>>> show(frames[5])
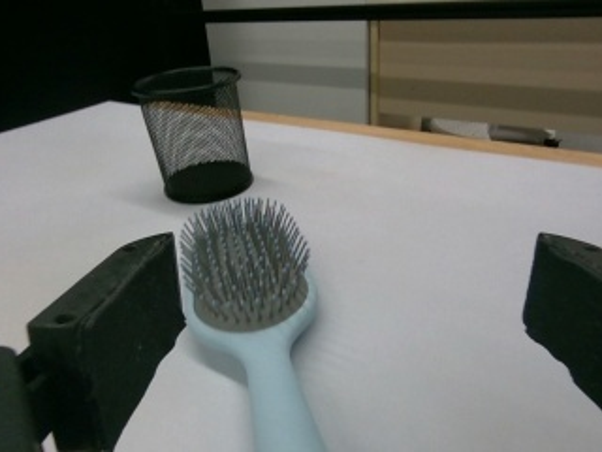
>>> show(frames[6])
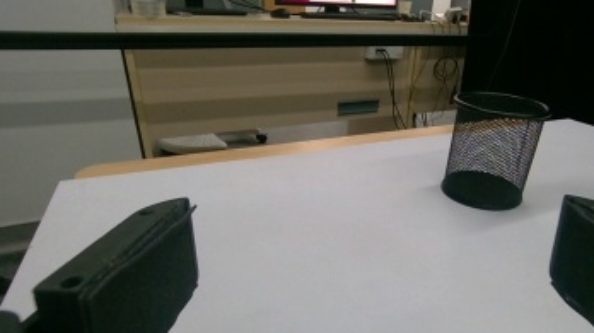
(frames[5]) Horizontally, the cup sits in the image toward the left.
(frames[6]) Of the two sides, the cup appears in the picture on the right.
